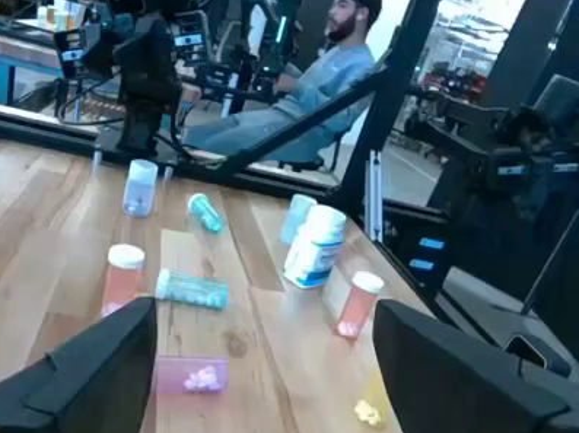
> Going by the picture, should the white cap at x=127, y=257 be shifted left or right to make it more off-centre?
left
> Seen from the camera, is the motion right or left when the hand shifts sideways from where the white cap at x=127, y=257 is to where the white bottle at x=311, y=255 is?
right
